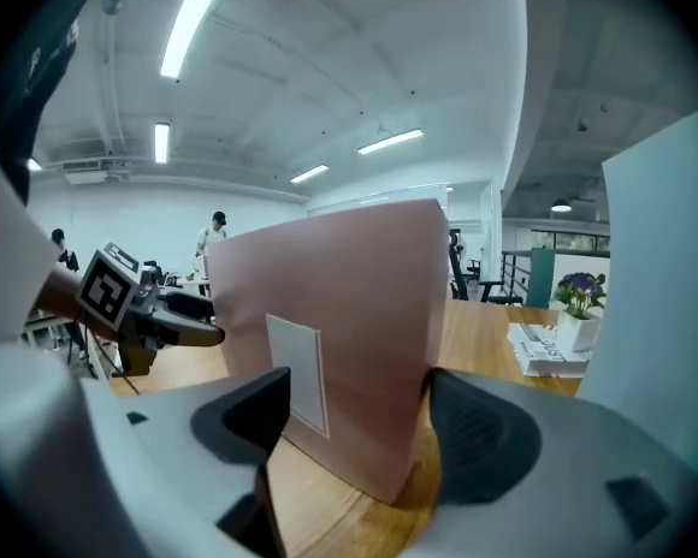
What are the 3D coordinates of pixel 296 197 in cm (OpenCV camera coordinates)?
(-170.4, -261.8, 545.1)

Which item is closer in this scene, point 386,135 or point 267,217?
point 386,135

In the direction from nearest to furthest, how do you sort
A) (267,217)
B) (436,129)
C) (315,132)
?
(436,129), (315,132), (267,217)

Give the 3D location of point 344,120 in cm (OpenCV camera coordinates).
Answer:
(-11.8, -323.3, 299.2)

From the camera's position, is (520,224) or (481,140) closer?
(481,140)

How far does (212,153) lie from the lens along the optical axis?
10.896ft

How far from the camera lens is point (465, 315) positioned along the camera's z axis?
51.4 centimetres

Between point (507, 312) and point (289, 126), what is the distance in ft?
15.214

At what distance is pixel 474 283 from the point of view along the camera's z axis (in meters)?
4.773

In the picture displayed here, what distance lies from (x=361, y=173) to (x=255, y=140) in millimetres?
2778

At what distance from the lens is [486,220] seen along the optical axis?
3179 millimetres

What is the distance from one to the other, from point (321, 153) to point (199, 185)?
323.7cm

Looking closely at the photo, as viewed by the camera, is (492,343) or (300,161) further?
(300,161)

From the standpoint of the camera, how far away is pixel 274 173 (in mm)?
4739

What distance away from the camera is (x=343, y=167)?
4692mm

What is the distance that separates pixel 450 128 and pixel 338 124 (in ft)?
7.648

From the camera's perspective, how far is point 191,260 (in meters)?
3.517

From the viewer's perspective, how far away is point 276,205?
17.138 ft

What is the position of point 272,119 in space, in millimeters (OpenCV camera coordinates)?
(-1583, -3217, 2807)

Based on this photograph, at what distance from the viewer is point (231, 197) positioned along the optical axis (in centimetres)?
418.7

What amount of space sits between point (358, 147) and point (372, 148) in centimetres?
140.0

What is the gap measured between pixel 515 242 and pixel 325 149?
248.15 inches

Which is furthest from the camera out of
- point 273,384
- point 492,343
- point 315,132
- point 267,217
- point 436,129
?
point 267,217
